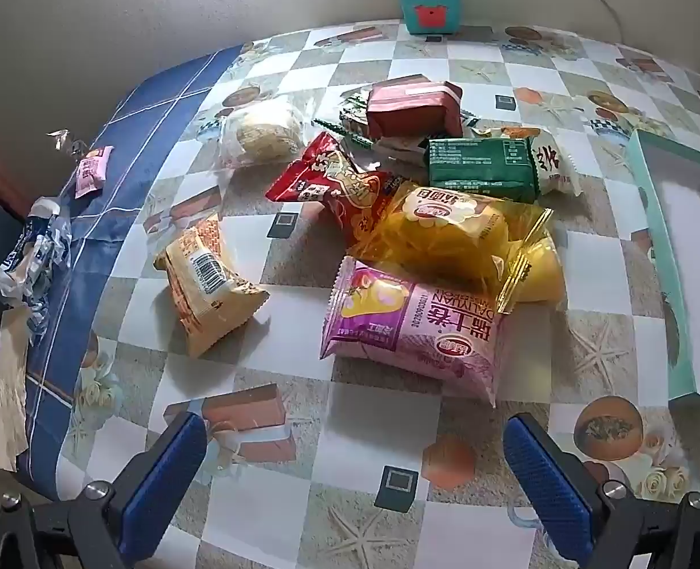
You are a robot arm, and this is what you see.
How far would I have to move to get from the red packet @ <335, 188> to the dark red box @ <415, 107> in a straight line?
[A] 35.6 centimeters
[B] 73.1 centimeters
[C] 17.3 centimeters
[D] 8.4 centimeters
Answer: D
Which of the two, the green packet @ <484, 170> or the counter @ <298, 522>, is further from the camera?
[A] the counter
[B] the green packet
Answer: B
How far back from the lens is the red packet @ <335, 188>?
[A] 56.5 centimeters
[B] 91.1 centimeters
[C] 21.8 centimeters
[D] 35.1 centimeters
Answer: C
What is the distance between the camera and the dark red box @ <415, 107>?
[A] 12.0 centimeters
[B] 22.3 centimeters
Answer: B
